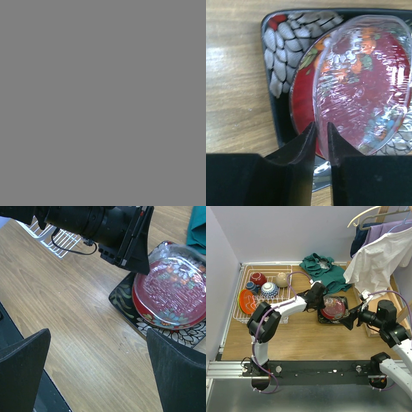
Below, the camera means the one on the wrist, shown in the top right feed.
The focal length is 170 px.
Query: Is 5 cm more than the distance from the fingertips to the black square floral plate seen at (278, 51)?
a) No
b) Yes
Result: a
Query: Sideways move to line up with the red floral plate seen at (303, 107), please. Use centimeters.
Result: 1.8 cm to the left
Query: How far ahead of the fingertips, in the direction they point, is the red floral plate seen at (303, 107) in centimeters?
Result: 2.1 cm
